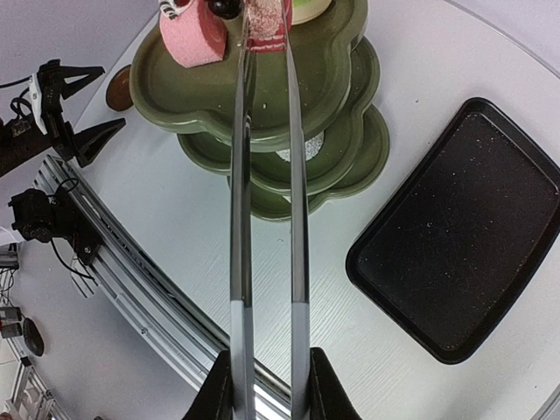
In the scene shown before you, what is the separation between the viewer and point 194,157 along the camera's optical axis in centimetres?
32.6

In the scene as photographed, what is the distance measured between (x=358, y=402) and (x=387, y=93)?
1.562ft

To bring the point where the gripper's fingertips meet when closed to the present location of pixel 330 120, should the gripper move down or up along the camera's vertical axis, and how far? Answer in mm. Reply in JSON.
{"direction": "up", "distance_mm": 113}

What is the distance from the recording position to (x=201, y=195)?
479mm

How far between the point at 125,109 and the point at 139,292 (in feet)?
1.203

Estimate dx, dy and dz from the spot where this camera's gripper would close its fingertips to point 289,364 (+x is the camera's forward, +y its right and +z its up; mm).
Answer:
(321, 24, -180)

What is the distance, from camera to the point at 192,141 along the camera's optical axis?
33.4cm

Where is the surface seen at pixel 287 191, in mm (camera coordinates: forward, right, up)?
(302, 14, 19)

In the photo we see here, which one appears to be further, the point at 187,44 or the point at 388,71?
the point at 388,71

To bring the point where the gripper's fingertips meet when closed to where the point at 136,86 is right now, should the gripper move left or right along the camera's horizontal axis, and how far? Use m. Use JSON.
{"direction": "left", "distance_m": 0.115}

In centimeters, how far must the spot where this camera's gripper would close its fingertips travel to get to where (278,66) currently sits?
19.5

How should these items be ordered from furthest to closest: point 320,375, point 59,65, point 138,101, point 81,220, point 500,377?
point 81,220
point 500,377
point 59,65
point 138,101
point 320,375

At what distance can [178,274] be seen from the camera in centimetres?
47.6

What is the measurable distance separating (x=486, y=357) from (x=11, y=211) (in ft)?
2.652

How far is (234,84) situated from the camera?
211 millimetres

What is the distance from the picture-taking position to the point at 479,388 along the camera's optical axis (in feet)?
1.084

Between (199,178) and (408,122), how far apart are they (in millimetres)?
341

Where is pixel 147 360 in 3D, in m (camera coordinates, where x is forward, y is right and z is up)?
(0.467, -0.229, -0.272)

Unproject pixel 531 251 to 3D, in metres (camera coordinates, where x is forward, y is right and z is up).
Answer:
(0.334, 0.386, -0.061)

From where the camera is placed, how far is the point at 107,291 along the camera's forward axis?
50.1 centimetres

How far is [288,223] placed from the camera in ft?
1.433

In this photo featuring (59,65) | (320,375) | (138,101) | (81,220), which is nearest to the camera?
(320,375)

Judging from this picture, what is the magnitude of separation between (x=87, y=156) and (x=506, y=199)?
596mm

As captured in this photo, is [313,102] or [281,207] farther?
[281,207]

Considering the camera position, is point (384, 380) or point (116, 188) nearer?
point (384, 380)

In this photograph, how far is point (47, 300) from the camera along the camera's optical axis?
0.559m

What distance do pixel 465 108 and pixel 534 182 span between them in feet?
0.535
